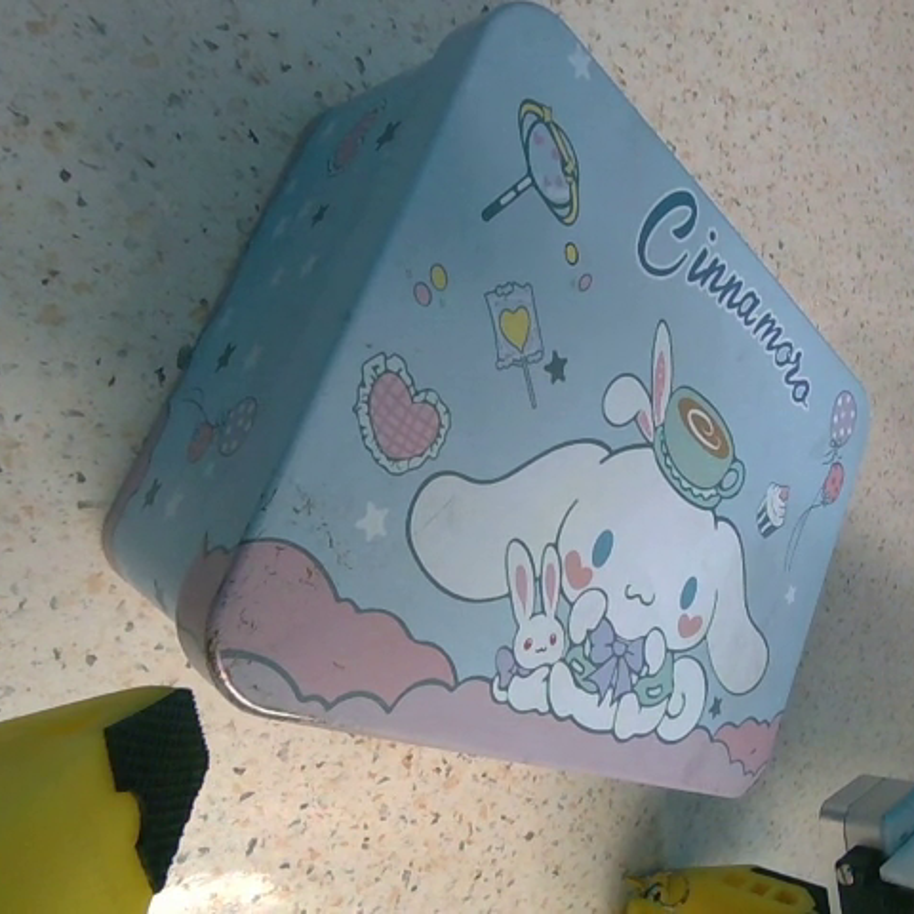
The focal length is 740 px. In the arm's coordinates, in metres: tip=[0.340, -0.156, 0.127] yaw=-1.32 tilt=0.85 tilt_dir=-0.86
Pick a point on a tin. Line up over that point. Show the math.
Tin: pixel (515, 438)
Going straight down, the gripper lands at: (384, 642)
Gap right in the picture ~ 0.028 m
Gap up in the picture ~ 0.032 m
Picture right, in the arm's axes = (cos(yaw), sin(yaw)) = (cos(-1.32), sin(-1.32)) = (0.248, -0.969)
Picture up, in the arm's axes = (-sin(yaw), cos(yaw)) = (0.969, 0.248)
Move = gap right * picture right + gap up * picture up = 0.028 * (0.248, -0.969) + 0.032 * (0.969, 0.248) = (0.038, -0.019) m
New position = tip + move = (0.340, -0.156) + (0.038, -0.019) = (0.378, -0.175) m
Distance to move = sqrt(0.038**2 + (-0.019)**2) = 0.042 m
Lined up to begin with (within 0.02 m)? 0.042 >= 0.02, so no
